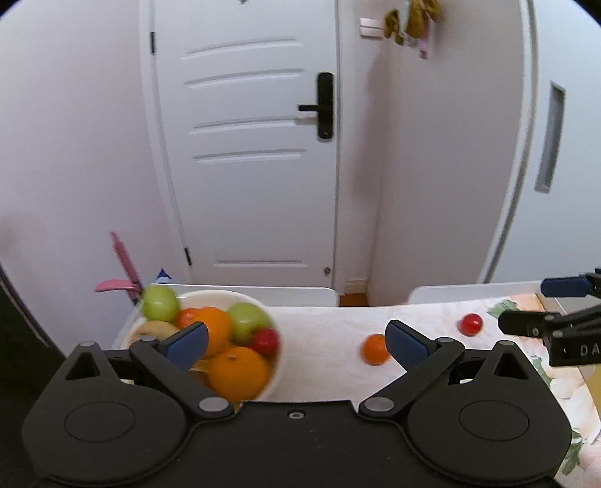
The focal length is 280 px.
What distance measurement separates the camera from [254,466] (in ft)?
0.14

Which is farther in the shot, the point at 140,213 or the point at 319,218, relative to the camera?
the point at 319,218

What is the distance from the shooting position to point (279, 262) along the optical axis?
141.7cm

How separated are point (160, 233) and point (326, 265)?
33.03 inches

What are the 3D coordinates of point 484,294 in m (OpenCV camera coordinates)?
(0.295, 0.055, 0.370)

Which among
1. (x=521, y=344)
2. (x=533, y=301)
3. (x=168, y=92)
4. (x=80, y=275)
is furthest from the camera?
(x=168, y=92)

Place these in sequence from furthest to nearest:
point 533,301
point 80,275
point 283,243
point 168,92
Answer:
point 283,243, point 168,92, point 80,275, point 533,301

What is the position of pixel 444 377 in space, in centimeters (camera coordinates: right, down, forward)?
(4.5, 3.6, 7.3)

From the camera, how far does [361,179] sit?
115.4 cm

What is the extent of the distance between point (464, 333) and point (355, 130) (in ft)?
3.09

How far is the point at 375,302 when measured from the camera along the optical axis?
1.31m

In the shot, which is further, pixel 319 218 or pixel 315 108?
pixel 319 218

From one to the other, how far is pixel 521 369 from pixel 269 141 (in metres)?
1.15

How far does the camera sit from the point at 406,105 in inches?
29.65

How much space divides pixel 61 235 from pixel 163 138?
663 millimetres

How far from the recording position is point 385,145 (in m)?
1.04

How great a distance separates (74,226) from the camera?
0.65 m

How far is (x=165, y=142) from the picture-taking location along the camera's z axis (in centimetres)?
106.8

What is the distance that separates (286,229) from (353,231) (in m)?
0.32

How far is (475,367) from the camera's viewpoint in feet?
0.27

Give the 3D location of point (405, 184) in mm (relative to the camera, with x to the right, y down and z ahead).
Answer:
(355, -250, 857)

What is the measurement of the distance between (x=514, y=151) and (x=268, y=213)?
1.06m

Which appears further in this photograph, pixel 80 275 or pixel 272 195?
pixel 272 195
